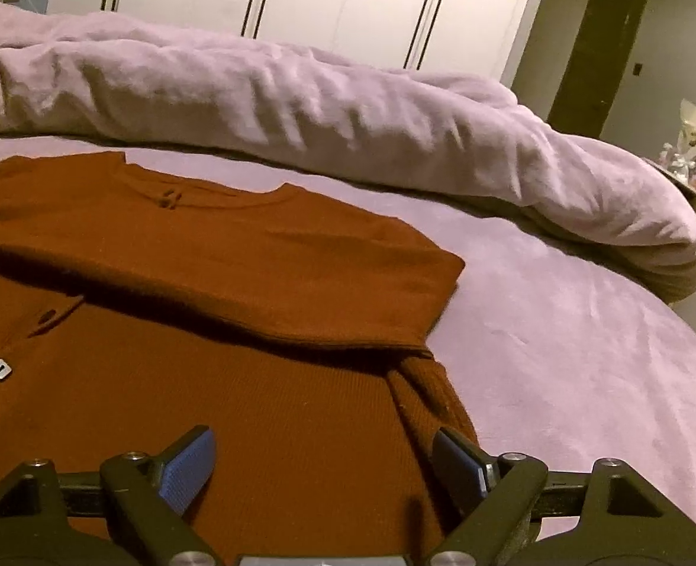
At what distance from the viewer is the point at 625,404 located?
10.53 inches

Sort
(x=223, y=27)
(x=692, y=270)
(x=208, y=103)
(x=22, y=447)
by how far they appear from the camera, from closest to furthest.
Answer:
(x=22, y=447)
(x=208, y=103)
(x=692, y=270)
(x=223, y=27)

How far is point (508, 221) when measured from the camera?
517 millimetres

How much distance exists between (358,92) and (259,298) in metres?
0.357

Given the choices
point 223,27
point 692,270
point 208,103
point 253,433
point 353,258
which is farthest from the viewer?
point 223,27

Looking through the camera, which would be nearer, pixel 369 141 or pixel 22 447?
pixel 22 447

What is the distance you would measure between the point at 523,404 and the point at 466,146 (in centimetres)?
35.6

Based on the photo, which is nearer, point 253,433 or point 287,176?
point 253,433

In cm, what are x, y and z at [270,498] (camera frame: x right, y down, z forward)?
(-2.7, 7.6, 14.2)

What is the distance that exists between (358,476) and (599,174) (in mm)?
520

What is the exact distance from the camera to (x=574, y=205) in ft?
1.647

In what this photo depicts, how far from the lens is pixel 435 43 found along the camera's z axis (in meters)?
1.884

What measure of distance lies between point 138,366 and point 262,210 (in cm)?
21.2

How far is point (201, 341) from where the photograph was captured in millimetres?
205

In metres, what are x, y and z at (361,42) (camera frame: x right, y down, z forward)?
(0.078, -1.163, 1.905)

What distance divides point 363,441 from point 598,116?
3.425 m

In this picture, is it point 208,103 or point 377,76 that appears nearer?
point 208,103

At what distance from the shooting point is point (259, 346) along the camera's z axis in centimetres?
21.4

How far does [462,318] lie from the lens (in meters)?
0.308

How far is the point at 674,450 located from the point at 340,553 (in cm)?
25.2

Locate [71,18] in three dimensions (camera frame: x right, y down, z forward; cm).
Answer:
(-55.7, -57.6, 66.4)

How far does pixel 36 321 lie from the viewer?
180 millimetres

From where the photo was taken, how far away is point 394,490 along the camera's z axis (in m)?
0.159
